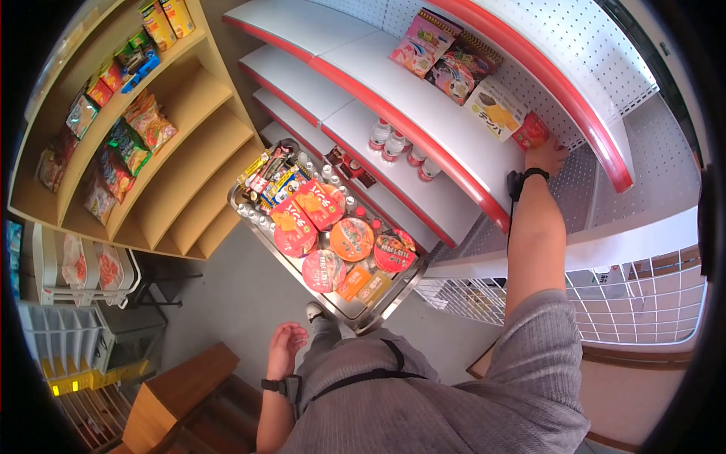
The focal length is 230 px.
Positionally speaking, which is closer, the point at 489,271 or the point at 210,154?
the point at 489,271

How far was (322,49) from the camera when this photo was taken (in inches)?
20.61

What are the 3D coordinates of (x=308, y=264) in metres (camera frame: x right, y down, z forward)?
(-0.159, 0.122, 0.674)

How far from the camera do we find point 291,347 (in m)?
0.52

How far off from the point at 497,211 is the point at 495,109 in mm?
256

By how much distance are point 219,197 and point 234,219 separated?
0.32 meters

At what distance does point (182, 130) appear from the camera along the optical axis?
0.63 meters

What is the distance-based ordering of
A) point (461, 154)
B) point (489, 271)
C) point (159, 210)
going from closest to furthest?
point (461, 154)
point (489, 271)
point (159, 210)

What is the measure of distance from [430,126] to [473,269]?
18.01 inches

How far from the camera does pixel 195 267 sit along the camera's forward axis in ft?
4.38

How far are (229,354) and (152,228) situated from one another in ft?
3.28

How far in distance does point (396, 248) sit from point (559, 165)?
557mm

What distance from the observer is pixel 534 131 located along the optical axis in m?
0.46

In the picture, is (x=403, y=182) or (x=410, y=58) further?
(x=403, y=182)

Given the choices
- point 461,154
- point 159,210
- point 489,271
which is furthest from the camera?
point 159,210

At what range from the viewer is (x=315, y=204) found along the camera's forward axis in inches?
27.45

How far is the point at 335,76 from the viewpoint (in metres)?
0.53

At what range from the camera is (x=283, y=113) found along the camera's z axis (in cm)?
116.0

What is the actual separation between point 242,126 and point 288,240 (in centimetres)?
66.7

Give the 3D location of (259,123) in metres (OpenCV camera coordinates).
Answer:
(-0.766, -0.739, 1.500)

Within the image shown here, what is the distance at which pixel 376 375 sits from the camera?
0.39 meters

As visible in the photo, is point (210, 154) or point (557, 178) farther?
point (210, 154)

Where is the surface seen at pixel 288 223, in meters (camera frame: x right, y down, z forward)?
(-0.222, 0.000, 0.678)
